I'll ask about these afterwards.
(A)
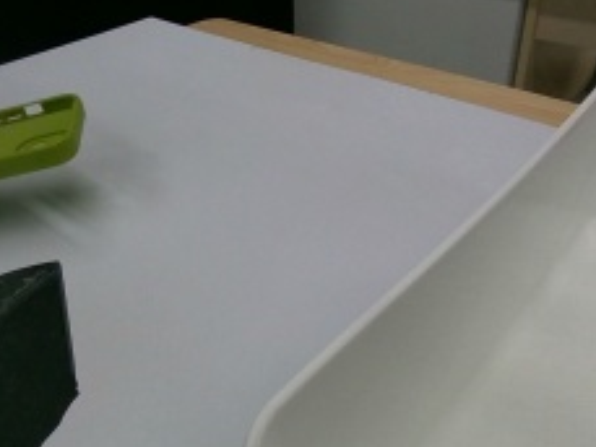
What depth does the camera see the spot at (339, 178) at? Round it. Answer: approx. 37 centimetres
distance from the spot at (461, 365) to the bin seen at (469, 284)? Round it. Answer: approx. 5 centimetres
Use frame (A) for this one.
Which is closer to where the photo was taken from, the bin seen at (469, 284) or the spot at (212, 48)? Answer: the bin seen at (469, 284)
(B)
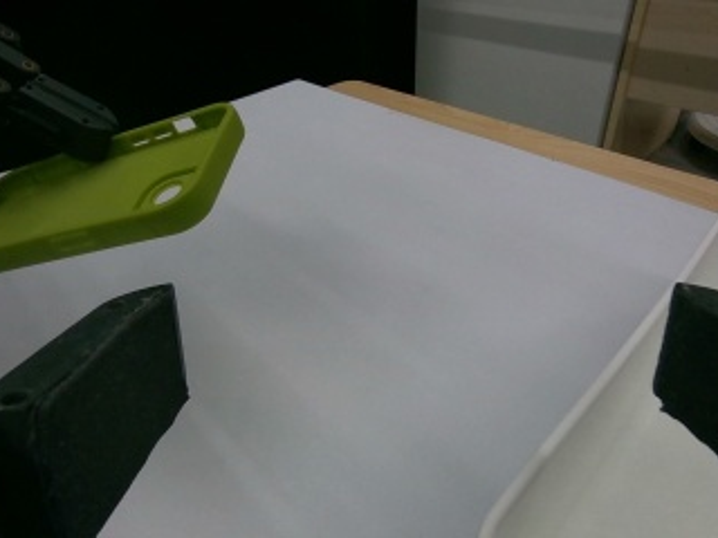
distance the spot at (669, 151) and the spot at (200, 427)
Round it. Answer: approx. 200 centimetres
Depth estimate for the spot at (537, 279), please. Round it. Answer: approx. 32 centimetres
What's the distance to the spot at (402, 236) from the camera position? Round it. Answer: approx. 37 centimetres
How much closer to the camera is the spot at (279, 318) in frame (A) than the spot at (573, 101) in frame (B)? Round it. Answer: 117 centimetres
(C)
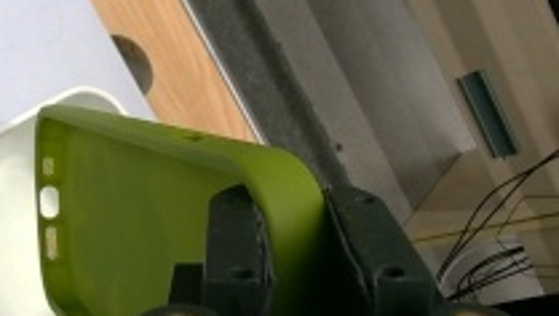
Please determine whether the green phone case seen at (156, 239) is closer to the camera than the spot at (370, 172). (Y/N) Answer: Y
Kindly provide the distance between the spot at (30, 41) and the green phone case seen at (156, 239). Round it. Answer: approx. 23 centimetres
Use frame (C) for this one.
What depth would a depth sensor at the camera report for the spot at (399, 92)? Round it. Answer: approx. 190 centimetres
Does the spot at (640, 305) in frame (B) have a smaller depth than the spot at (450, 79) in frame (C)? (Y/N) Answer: Y
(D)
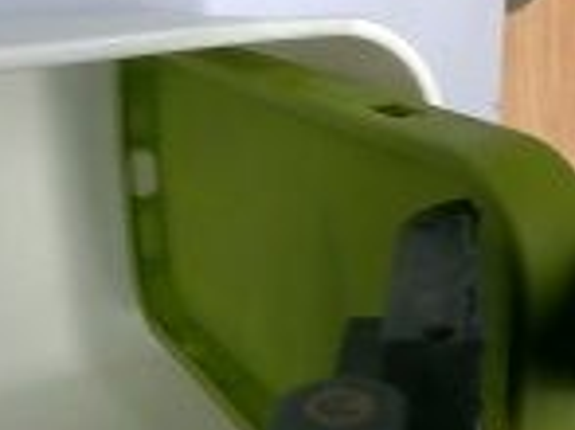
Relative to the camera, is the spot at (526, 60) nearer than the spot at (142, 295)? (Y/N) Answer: N
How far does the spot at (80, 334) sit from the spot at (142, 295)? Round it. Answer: approx. 2 centimetres
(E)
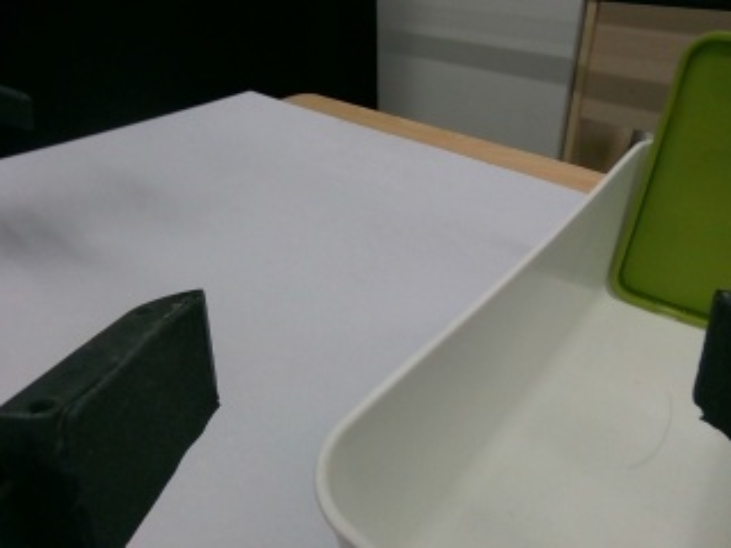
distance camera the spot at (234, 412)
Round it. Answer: approx. 25 centimetres
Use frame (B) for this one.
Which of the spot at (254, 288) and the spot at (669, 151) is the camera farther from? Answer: the spot at (669, 151)
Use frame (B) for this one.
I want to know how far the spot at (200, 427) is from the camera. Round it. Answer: approx. 25 centimetres
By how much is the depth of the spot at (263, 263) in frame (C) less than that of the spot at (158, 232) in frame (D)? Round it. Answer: 14 centimetres
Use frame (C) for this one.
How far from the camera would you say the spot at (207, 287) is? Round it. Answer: approx. 7 centimetres
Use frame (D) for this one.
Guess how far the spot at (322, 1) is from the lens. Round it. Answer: approx. 24 centimetres
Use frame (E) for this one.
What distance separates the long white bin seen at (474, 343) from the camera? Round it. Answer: approx. 17 centimetres
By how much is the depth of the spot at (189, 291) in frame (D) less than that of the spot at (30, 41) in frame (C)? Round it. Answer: 12 centimetres
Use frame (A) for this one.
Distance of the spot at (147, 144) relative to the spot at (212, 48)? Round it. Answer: approx. 22 centimetres
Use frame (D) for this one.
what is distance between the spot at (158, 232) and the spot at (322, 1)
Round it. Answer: approx. 8 centimetres
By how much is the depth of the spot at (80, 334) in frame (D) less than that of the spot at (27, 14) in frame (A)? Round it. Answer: 88 centimetres
